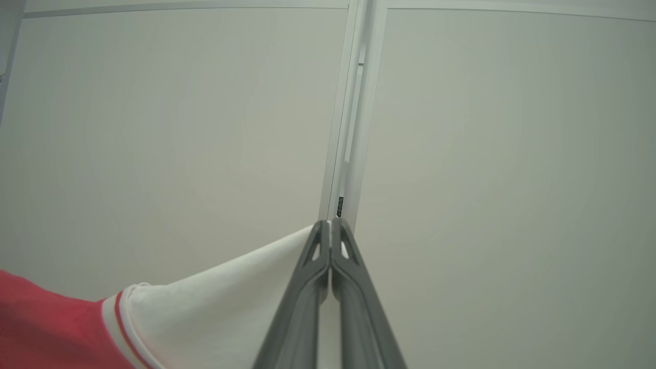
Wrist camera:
Prompt: How far does the camera sit from the surface at (244, 240)? In inches, please. Round it. Number only.
Response: 22

Prompt: How far back from the lens is the surface at (538, 82)? In inches, please. Round it. Number only.
Response: 18

Prompt: Depth of the surface at (104, 88) from the viewer? In inches, please. Round it. Number only.
Response: 26

